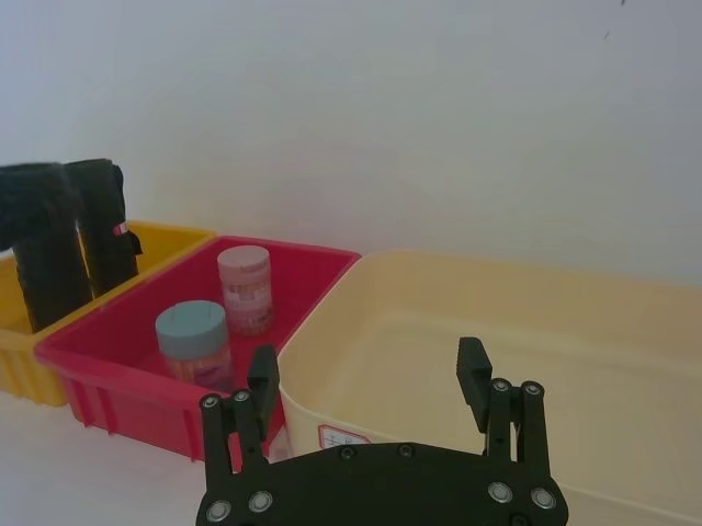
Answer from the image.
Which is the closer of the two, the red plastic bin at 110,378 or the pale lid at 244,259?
The red plastic bin.
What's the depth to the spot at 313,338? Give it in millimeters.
334 mm.
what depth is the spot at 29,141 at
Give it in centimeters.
63.3 cm.
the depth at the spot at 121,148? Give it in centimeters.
58.4 cm.
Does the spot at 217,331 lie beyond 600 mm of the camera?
Nope.
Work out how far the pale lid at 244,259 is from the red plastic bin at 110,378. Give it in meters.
0.164 m.
